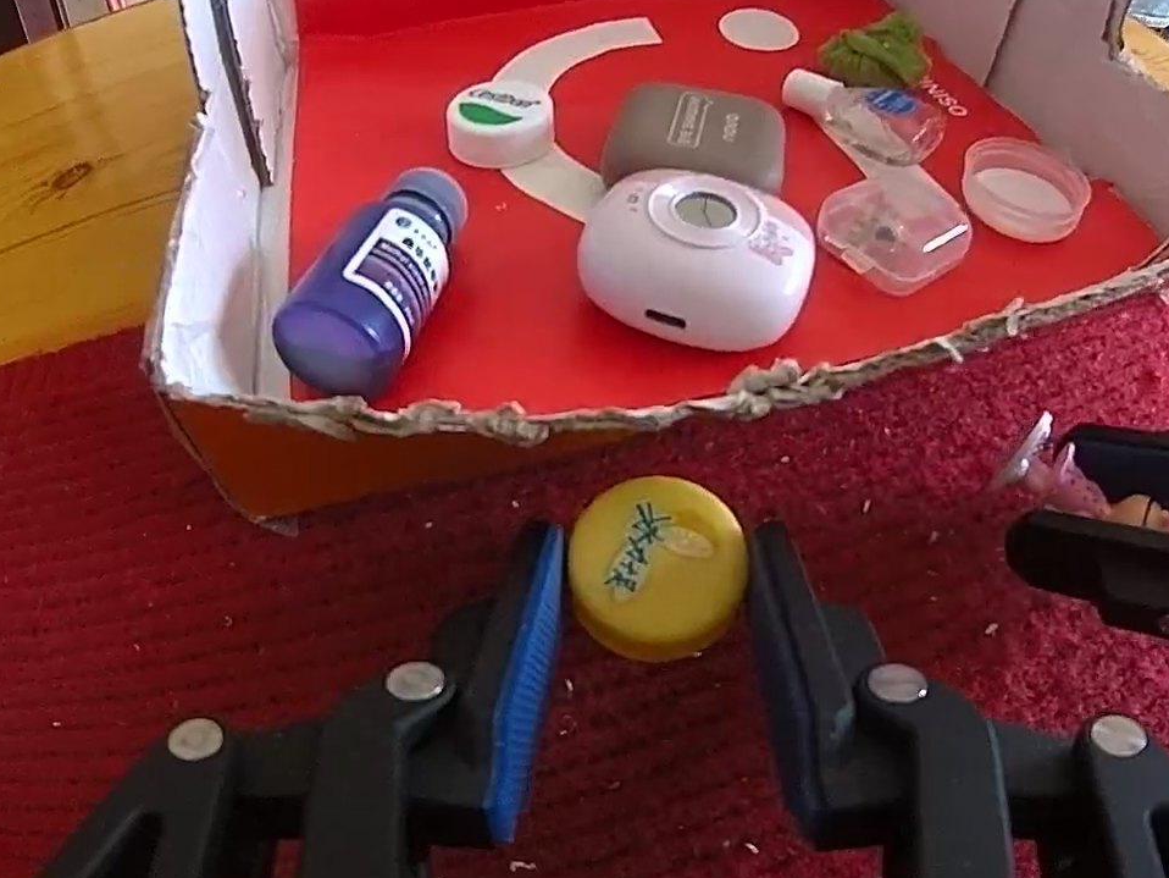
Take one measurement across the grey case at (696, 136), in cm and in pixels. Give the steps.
Actual span ≈ 4.8 cm
Opposite edges: (608, 133), (785, 141)
Span in the image = √((785 - 608)² + (141 - 133)²) = 177 px
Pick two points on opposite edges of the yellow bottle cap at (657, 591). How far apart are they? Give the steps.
Actual span ≈ 3.1 cm
Opposite edges: (657, 475), (657, 662)
Span in the image = 662 - 475 = 187 px
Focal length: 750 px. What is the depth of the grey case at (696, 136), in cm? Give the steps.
Depth = focal length · actual span / span in the image = 750 · 4.8 / 177 = 20.3 cm
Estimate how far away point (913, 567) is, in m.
0.141
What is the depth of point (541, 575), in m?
0.101
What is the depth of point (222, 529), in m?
0.131
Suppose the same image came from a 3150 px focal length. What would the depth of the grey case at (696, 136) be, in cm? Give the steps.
Depth = focal length · actual span / span in the image = 3150 · 4.8 / 177 = 85.4 cm
